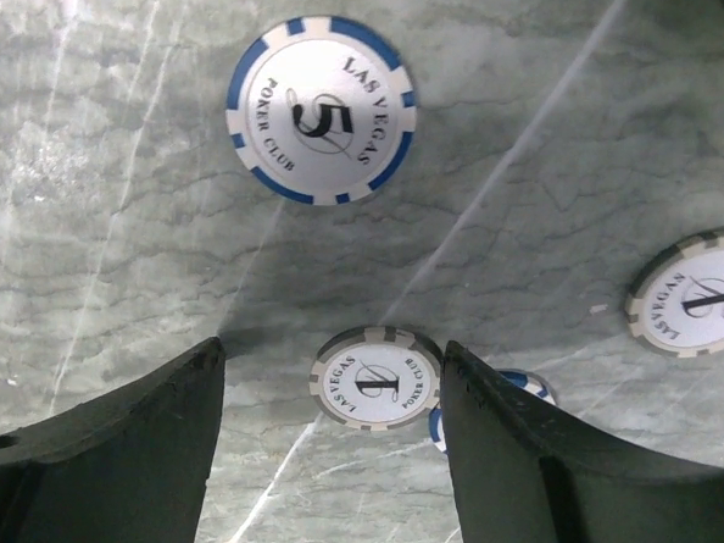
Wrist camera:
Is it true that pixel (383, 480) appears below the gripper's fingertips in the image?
yes
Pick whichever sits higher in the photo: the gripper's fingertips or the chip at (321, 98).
the chip at (321, 98)
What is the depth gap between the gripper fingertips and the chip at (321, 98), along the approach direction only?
2.0 centimetres
